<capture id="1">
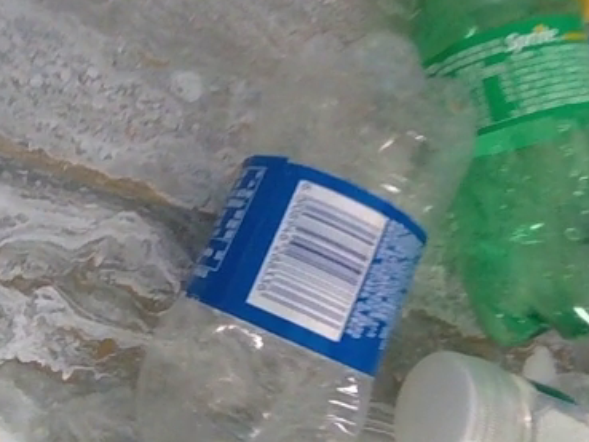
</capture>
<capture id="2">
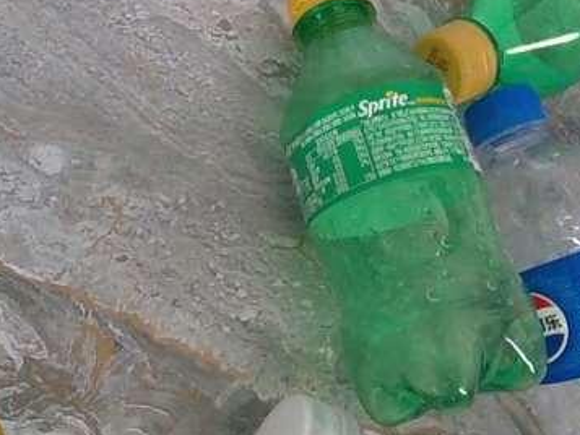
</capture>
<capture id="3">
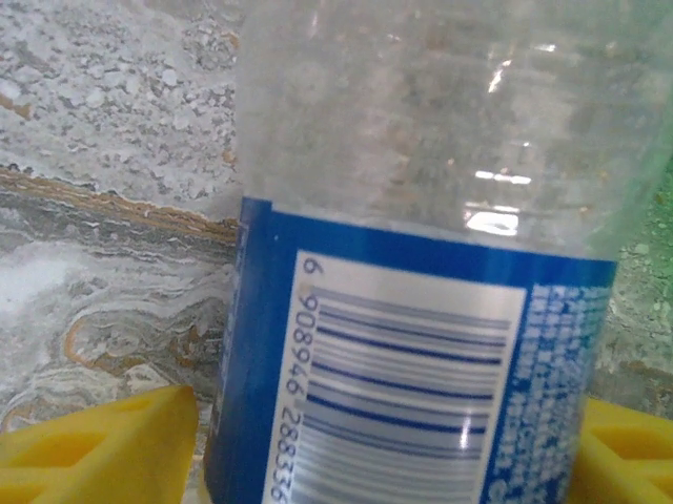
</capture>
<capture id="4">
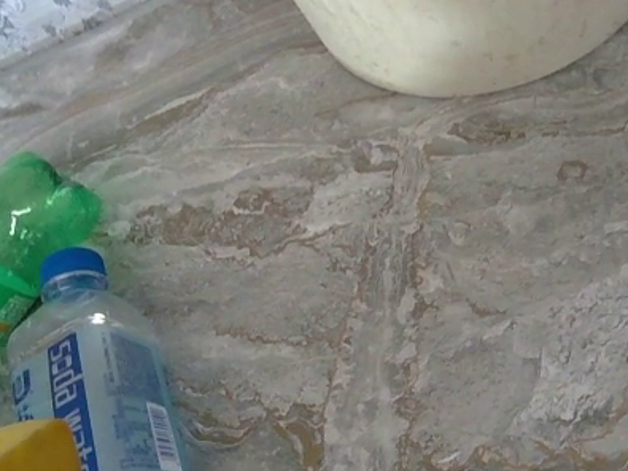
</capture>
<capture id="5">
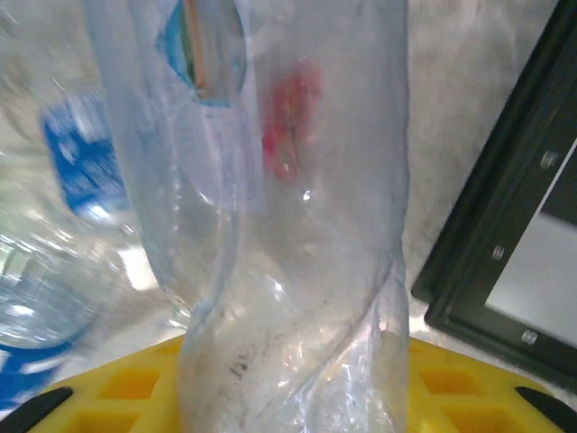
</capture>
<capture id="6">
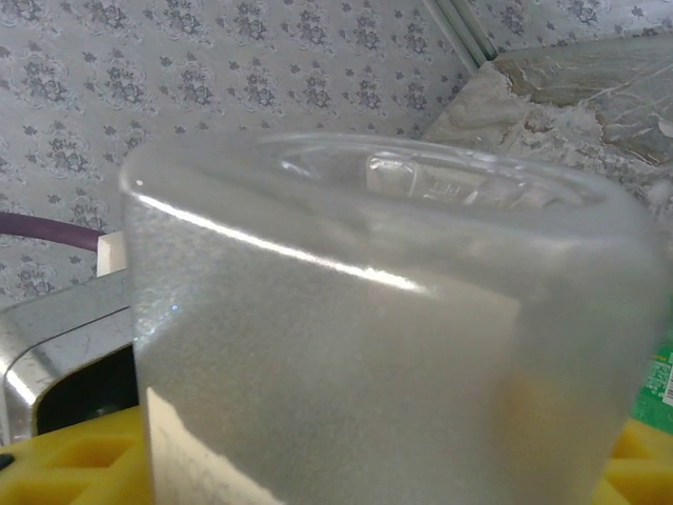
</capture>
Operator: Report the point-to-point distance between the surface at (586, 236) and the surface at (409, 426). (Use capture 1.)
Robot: Roughly 8.0 cm in a straight line.
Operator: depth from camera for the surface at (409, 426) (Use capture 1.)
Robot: 19.9 cm.
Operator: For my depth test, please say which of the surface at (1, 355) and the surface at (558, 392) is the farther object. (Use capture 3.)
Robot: I think the surface at (1, 355).
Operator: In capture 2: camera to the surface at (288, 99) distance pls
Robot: Approximately 24.7 cm.
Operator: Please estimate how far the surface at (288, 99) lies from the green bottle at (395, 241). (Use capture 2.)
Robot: approx 8.5 cm
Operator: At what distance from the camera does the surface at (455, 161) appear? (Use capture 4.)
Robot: It's roughly 31.7 cm from the lens.
